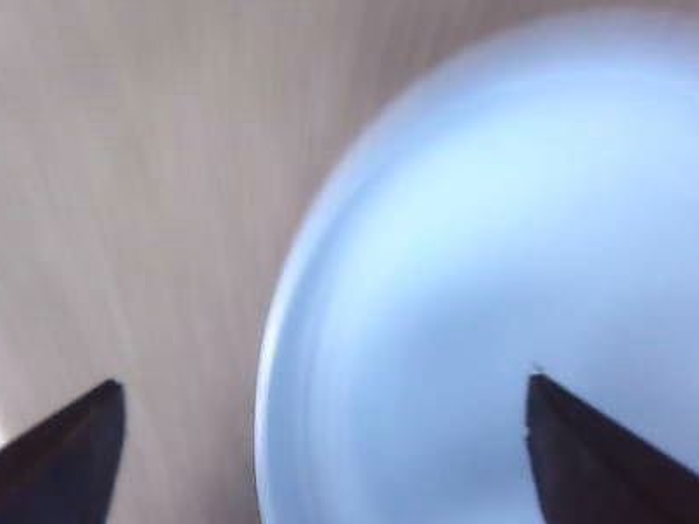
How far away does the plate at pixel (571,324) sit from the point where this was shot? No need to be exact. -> 222 mm
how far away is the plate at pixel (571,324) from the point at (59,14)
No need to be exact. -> 166 mm
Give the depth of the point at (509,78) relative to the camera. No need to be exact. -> 202 mm
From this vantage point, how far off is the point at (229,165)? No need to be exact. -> 217 mm
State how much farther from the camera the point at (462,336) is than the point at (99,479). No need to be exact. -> 107 mm
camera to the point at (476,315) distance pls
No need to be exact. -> 217 mm
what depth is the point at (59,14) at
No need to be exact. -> 210 mm
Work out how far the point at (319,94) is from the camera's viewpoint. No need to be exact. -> 222 mm
